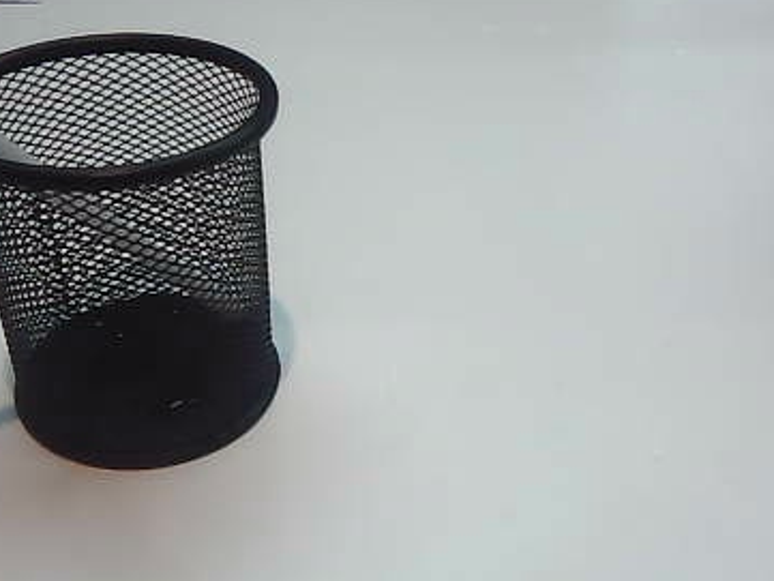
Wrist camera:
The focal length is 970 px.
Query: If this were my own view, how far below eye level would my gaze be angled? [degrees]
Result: 36°
